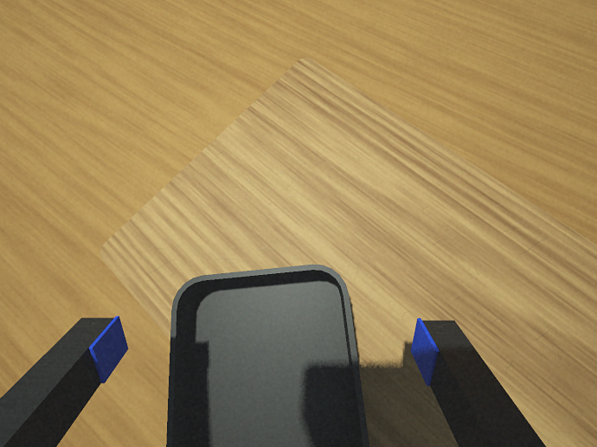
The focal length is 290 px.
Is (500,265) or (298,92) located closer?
(500,265)

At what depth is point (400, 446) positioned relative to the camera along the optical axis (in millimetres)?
151

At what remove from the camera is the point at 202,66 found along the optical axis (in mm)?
232

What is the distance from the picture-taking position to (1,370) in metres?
0.178

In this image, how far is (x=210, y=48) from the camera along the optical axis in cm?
23.7

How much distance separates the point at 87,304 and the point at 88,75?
0.189 meters

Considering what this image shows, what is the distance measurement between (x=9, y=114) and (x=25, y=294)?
0.155 meters

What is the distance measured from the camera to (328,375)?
6.29 inches

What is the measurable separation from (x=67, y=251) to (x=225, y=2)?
9.41 inches

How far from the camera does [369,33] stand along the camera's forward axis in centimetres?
22.8

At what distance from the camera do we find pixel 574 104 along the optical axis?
7.76 inches

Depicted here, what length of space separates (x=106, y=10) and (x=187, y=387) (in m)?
0.322

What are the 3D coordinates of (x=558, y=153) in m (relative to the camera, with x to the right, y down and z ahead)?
(0.168, -0.046, 0.188)

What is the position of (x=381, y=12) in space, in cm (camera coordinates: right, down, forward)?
(6.7, -17.1, 23.3)

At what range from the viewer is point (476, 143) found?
0.195 m

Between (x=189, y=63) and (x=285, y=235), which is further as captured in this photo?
(x=189, y=63)

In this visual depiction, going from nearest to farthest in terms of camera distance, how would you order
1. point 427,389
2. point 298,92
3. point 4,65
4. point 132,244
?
point 427,389
point 132,244
point 298,92
point 4,65
